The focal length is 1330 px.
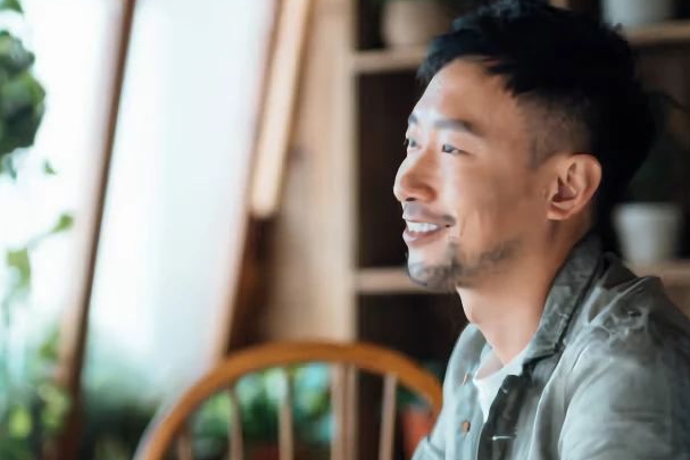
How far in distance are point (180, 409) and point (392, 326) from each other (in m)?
1.39

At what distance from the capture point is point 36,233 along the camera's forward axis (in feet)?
10.3

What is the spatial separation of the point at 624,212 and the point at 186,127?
1.23 meters

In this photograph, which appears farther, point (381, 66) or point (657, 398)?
point (381, 66)

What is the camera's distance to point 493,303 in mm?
1550

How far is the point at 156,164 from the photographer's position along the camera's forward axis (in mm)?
3581

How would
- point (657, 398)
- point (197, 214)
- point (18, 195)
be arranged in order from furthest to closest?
1. point (197, 214)
2. point (18, 195)
3. point (657, 398)

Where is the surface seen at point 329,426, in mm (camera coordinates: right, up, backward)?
(-41, -507, -3423)

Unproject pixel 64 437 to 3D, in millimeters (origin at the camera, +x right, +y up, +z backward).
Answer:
(-739, -548, -3454)

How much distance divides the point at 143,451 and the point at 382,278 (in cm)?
129

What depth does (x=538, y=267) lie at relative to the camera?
1531 mm

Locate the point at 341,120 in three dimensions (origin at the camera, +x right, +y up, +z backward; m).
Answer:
(-0.01, 0.27, -3.32)

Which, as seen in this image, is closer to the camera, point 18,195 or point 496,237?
point 496,237

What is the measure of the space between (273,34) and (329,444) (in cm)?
116

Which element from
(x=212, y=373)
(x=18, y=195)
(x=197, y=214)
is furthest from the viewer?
(x=197, y=214)

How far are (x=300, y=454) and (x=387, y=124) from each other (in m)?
0.91

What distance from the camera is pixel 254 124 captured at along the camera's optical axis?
12.3 feet

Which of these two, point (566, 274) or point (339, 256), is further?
point (339, 256)

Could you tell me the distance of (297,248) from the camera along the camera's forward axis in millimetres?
3810

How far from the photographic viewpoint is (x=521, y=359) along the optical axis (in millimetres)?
1474

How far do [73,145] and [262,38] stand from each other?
695 mm

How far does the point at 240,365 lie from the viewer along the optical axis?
2.16m

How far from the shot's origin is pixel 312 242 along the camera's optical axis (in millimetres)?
3790
